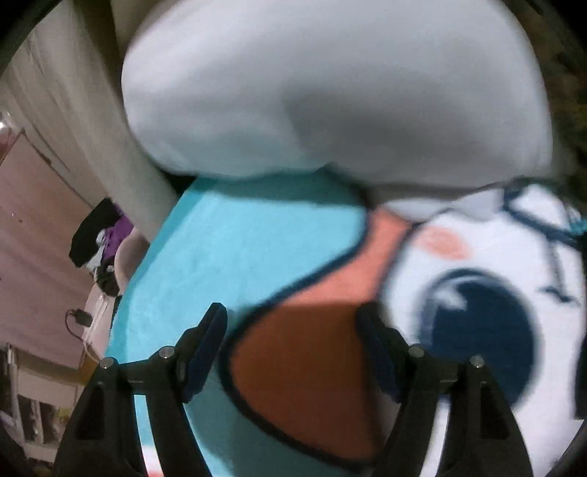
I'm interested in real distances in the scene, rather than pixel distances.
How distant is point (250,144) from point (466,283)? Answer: About 154 millimeters
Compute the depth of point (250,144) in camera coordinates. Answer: About 127 millimeters
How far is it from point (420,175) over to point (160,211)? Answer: About 249 millimeters
